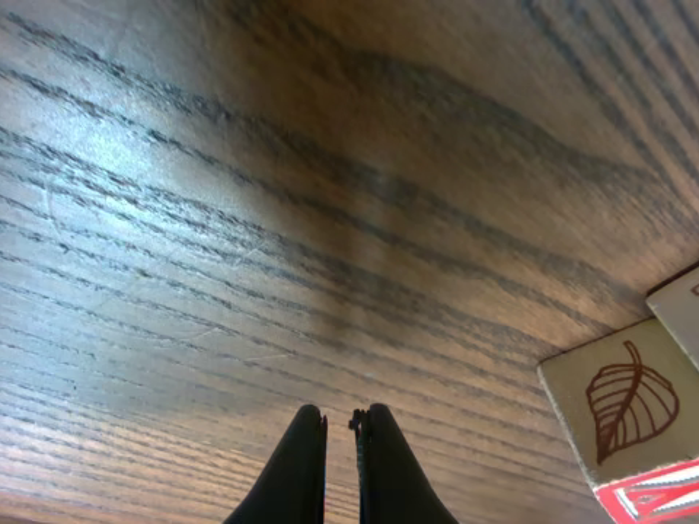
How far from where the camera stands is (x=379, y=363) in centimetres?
11.1

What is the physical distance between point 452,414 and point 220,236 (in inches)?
3.21

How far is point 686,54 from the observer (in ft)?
0.224

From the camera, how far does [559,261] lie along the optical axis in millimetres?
93

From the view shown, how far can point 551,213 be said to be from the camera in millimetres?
85

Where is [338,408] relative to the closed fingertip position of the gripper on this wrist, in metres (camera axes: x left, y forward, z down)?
(-0.001, 0.026, 0.004)

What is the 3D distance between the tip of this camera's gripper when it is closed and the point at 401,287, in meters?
0.032

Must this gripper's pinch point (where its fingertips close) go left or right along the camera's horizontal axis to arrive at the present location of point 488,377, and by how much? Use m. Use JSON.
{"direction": "right", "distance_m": 0.038}

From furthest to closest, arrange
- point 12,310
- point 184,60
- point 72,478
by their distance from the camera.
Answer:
point 72,478 → point 12,310 → point 184,60

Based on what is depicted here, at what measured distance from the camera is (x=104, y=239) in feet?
0.264

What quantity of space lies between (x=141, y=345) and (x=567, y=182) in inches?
3.50

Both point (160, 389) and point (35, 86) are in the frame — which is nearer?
point (35, 86)

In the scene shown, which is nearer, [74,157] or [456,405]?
[74,157]

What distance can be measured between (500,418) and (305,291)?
0.241 ft

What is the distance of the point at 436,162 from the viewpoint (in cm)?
7.6

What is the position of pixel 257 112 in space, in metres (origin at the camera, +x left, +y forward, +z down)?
(0.013, 0.068, -0.022)

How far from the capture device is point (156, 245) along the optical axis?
82 mm

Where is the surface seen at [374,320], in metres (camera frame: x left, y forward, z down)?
(-0.005, 0.101, 0.013)

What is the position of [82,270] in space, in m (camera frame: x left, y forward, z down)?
(0.049, 0.084, 0.001)

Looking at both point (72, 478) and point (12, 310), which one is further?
point (72, 478)

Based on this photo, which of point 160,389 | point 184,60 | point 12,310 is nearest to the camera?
point 184,60

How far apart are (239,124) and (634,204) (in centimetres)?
7.0

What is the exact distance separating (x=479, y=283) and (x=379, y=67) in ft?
0.158

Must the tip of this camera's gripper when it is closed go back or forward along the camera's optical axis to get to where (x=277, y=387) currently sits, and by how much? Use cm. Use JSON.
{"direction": "forward", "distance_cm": 1.8}

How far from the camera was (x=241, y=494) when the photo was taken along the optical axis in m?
0.150

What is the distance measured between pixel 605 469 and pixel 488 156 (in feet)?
0.208

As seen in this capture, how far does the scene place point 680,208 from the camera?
0.286 feet
